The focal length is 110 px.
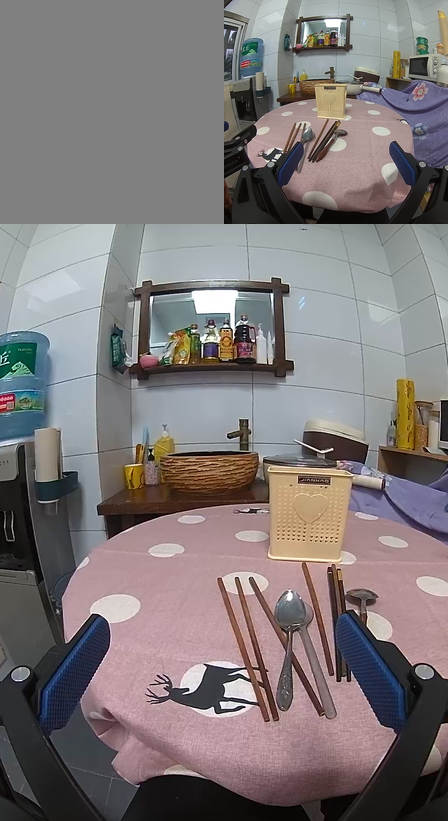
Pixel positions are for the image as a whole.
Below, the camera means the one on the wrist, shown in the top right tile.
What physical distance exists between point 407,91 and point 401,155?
932mm

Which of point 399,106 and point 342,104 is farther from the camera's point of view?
point 399,106

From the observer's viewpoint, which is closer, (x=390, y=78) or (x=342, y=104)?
(x=342, y=104)

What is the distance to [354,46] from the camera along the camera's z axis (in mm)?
1174

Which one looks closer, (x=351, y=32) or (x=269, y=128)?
(x=269, y=128)

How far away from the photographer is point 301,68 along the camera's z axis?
128.5cm

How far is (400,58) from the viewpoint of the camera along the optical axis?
1023 millimetres

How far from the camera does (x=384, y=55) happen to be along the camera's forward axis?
1189 mm

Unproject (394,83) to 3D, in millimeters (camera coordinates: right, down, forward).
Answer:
(812, -408, 1293)

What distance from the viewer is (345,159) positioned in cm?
25.0

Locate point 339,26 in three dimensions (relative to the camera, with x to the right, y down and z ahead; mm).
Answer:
(23, -1159, 1085)

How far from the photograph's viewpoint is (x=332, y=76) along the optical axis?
48.96 inches

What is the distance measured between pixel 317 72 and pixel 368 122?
42.96 inches

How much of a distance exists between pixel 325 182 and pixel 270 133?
0.302 meters

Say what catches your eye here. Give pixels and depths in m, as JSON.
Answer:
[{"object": "small wooden-handled ladle", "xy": [333, 141], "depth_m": 0.309}]

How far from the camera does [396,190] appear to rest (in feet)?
0.482

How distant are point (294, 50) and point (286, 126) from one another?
119.3 centimetres

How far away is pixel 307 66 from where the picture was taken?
1.274 m
